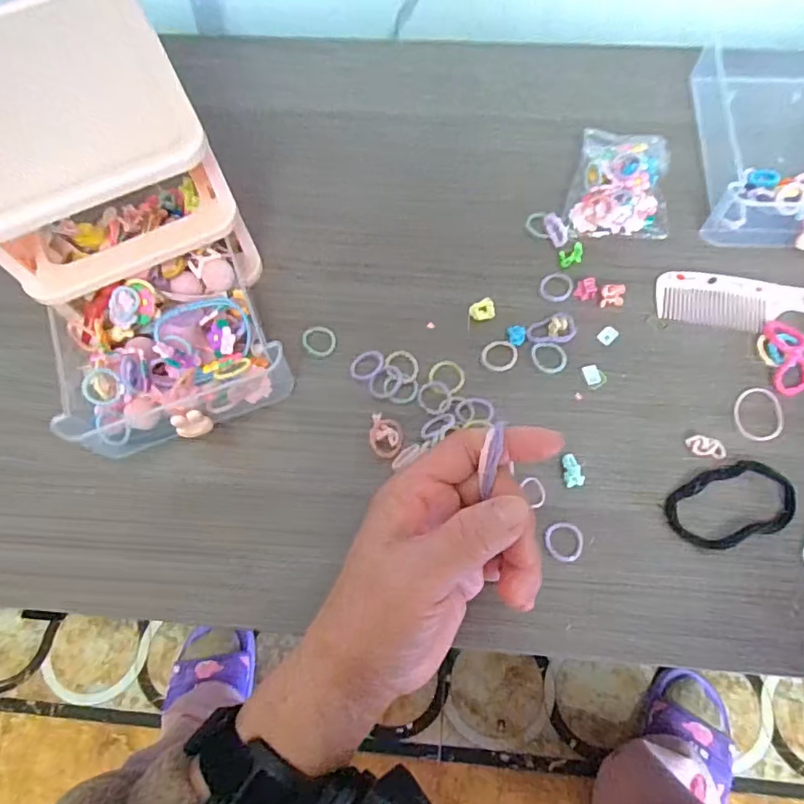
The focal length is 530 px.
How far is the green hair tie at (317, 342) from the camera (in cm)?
34.4
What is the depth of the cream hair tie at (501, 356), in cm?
33.7
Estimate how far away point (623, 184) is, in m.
0.35
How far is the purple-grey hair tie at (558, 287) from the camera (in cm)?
35.2
